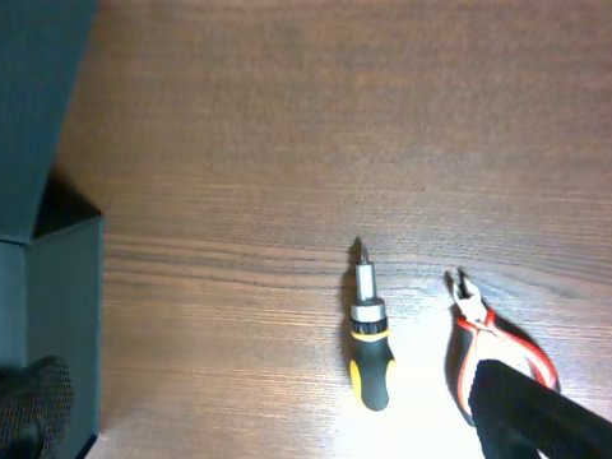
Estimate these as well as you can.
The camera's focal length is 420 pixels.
Question: What's the distance from my viewpoint to the spot at pixel (246, 297)? Say it as you would aloud.
Answer: Twenty-nine centimetres

Question: How far from the spot at pixel (279, 425) is the spot at pixel (420, 413)? Say it as you would aloud.
Answer: Ten centimetres

Question: Out of the spot at pixel (279, 425) and the spot at pixel (542, 388), which one is the farther away?
Answer: The spot at pixel (279, 425)

Question: What is the distance between the camera and the spot at pixel (482, 351)? Say it as you would aloud.
Answer: Thirty centimetres

Question: Estimate depth: the spot at pixel (420, 413). Say it as you would aloud.
Answer: Thirty-one centimetres

Question: Please report the distance between the lens and the spot at pixel (423, 435). Say it as you would aloud.
Answer: Thirty-two centimetres

